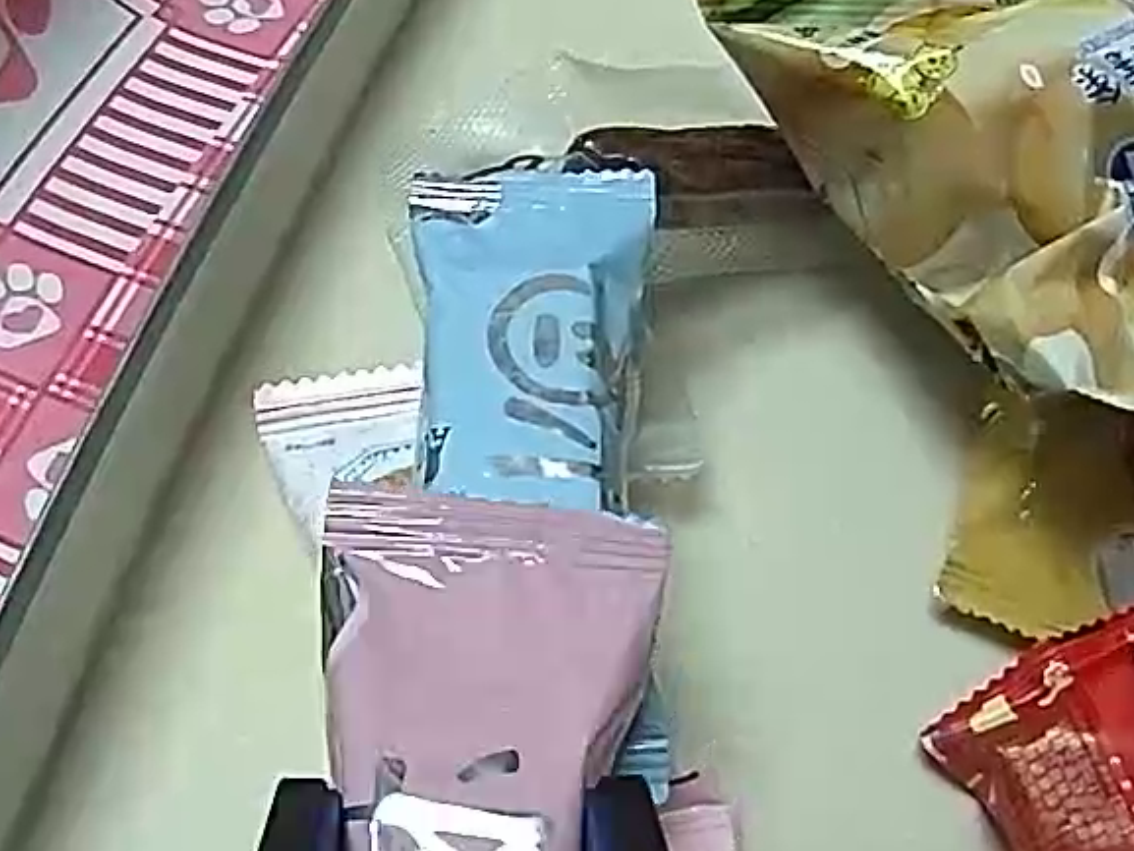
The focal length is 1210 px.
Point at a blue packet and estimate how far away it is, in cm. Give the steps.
Pixel: (527, 335)
Edges: (420, 317), (643, 342)
Size in pixels = √((643 − 420)² + (342 − 317)²) = 224 px
True size ≈ 3.1 cm
Distance from the camera = focal length × true size ÷ size in pixels = 1210 × 3.1 ÷ 224 = 16.7 cm
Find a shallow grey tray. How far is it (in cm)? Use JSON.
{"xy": [171, 335], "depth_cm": 17.9}
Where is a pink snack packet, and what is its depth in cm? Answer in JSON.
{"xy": [486, 649], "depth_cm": 12.8}
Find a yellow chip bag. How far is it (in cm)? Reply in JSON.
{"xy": [1038, 175], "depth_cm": 16.1}
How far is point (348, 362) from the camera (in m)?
0.210
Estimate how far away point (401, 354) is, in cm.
21.1
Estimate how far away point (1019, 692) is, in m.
0.165
